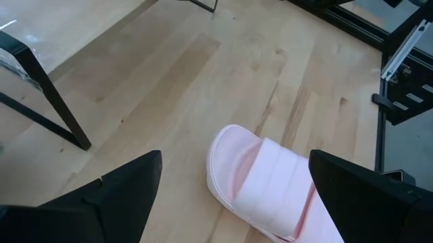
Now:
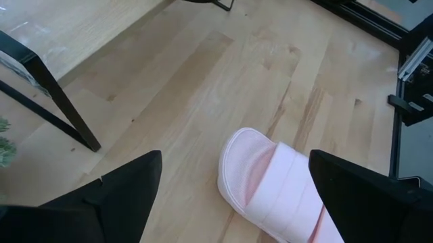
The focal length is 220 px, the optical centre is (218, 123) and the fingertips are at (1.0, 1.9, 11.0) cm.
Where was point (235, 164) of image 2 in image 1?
[223, 160]
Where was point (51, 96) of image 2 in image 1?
[42, 89]
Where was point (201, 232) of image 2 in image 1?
[191, 228]
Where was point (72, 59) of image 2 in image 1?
[62, 53]
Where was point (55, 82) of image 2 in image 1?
[46, 75]
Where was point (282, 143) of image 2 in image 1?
[267, 139]
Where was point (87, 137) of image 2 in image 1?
[78, 135]
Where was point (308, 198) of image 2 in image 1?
[293, 190]
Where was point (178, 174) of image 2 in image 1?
[168, 171]
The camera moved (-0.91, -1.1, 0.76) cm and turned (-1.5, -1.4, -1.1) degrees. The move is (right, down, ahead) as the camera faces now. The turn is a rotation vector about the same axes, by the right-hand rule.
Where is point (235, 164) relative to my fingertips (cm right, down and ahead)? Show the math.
Match in image 1: (223, 160)
Lens distortion: small
With the camera's turn undone = (223, 160) rotated by (1.5, 1.4, 1.1) degrees = (228, 154)
Disparity in y = 154 - 164 = -10 px
Pixels from centre = 154 - 123 = 31 px
Depth = (focal length * move down - pixels from centre * move ahead) / disparity = (220 * (-1.1) - 31 * 0.76) / (-10) = (-242 - 23.56) / (-10) = -265.56 / (-10) = 26.6 cm
Right of the camera ~ 2.2 cm
Down from the camera ~ 5.0 cm
From the fingertips = (right, down, depth) - fingertips = (2.2, 5.0, 26.6) - (1.0, 1.9, 11.0) = (1.2, 3.1, 15.6) cm
If I closed now, would that point be between the fingertips? no
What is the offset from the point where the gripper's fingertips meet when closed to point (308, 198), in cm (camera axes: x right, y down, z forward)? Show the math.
Match in image 1: (293, 190)
Lens distortion: small
With the camera's turn undone = (293, 190) rotated by (1.5, 1.4, 1.1) degrees = (297, 186)
Disparity in y = 186 - 198 = -12 px
Pixels from centre = 186 - 123 = 63 px
Depth = (focal length * move down - pixels from centre * move ahead) / disparity = (220 * (-1.1) - 63 * 0.76) / (-12) = (-242 - 47.88) / (-12) = -289.88 / (-12) = 24.2 cm
Right of the camera ~ 10.1 cm
Down from the camera ~ 8.3 cm
From the fingertips = (right, down, depth) - fingertips = (10.1, 8.3, 24.2) - (1.0, 1.9, 11.0) = (9.1, 6.4, 13.2) cm
If I closed now, would that point be between the fingertips? no
